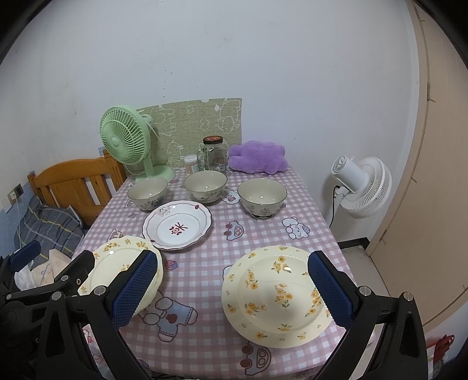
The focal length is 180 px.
> In 'from the camera, the purple plush toy is on the ___ of the green desk fan', which option is correct, left or right?
right
> Which of the green desk fan or the purple plush toy does not have the other one to its right, from the camera's view?
the purple plush toy
> In a depth image where larger numbers mean farther from the camera, which would have the larger value, the purple plush toy or the green desk fan?
the purple plush toy
